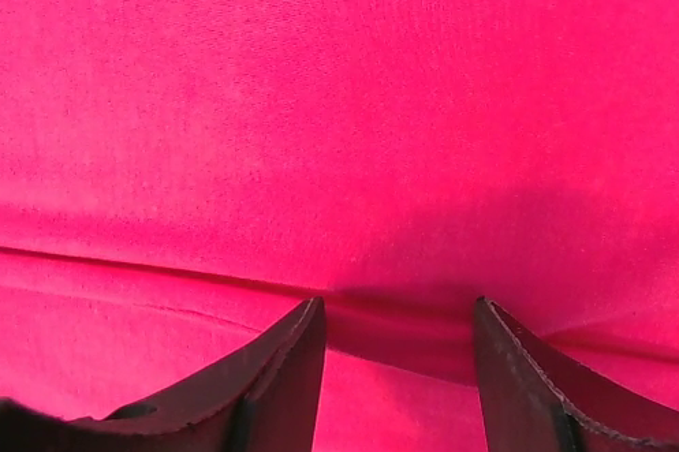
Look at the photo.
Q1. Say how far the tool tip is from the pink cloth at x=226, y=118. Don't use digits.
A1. three inches

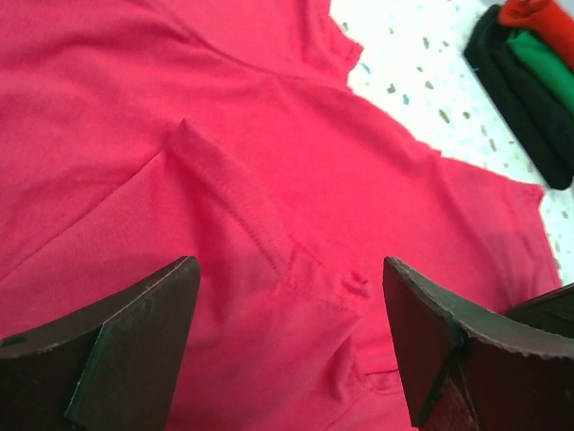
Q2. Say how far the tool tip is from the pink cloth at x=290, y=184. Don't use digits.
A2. three inches

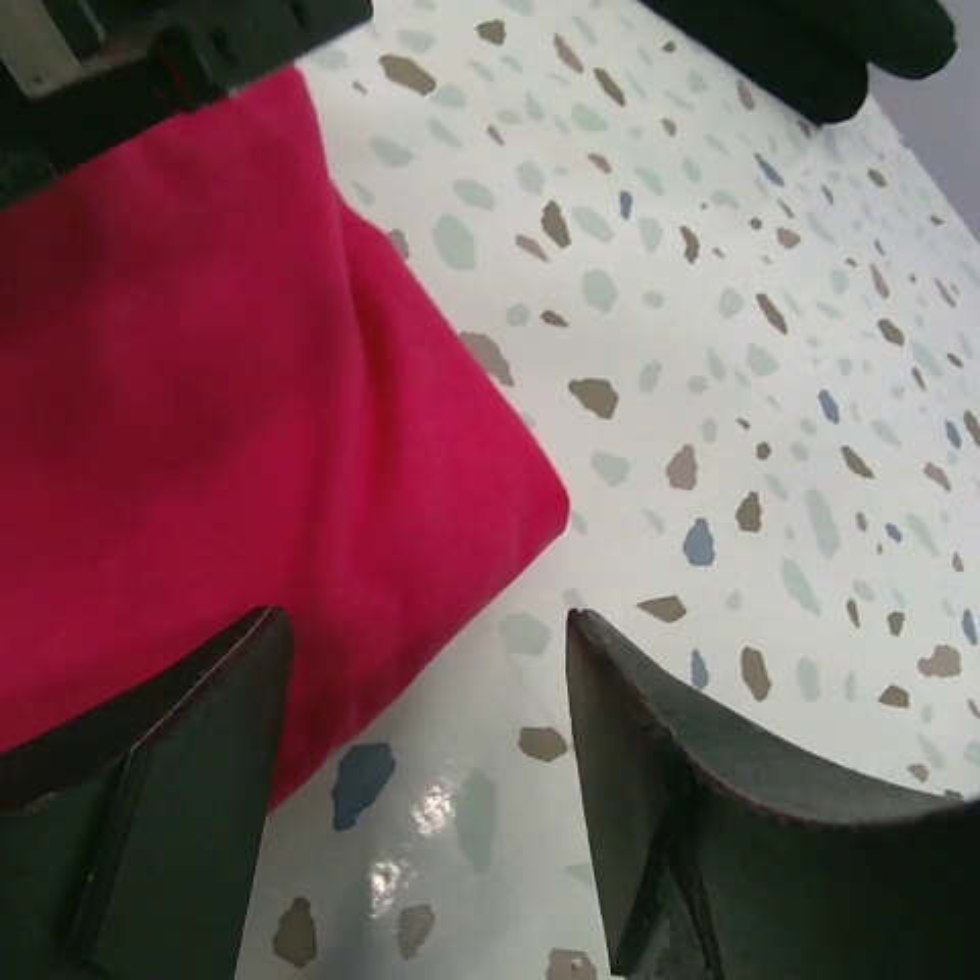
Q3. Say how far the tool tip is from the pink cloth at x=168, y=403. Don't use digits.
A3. three inches

